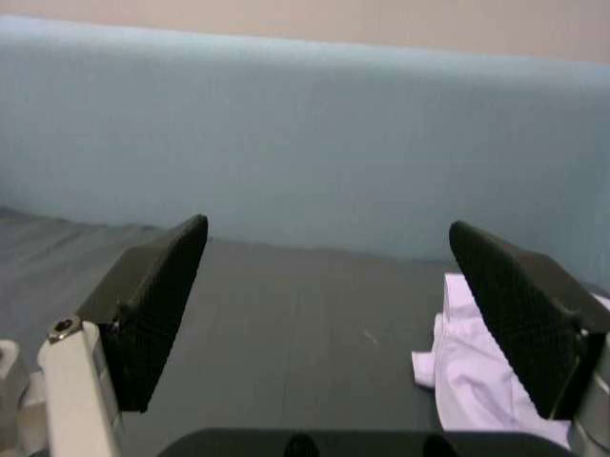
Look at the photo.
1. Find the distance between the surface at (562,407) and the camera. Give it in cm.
8.0 cm
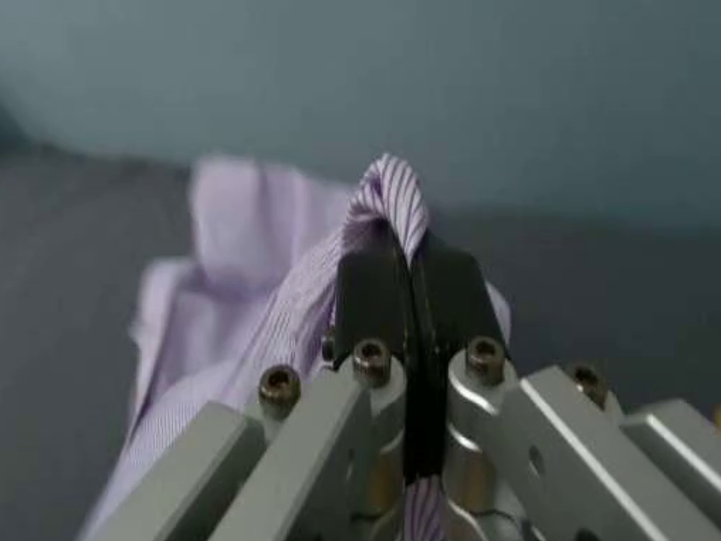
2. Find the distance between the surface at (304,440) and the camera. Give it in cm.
7.2 cm
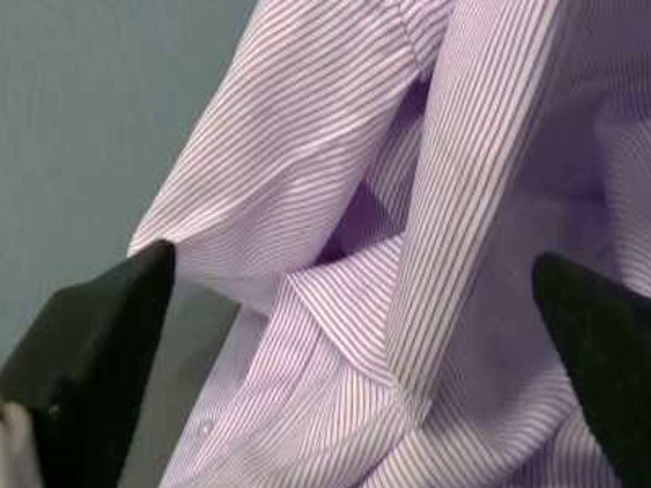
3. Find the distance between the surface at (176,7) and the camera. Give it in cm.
41.6 cm
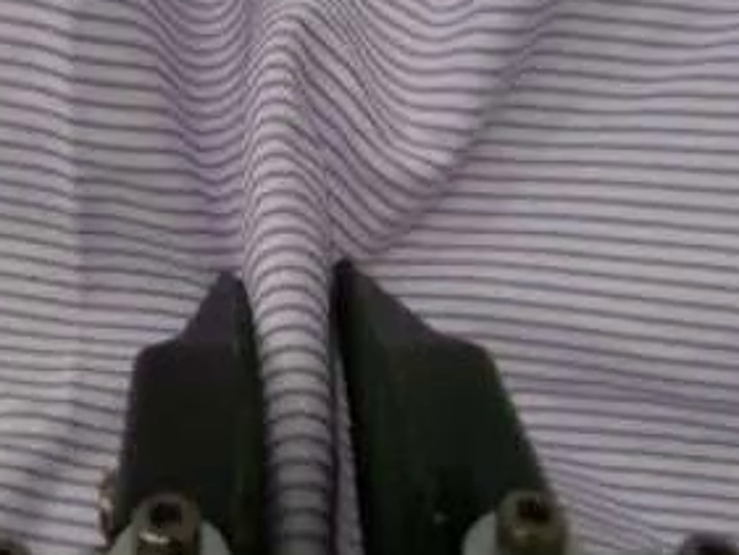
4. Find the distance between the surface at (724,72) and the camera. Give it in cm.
18.6 cm
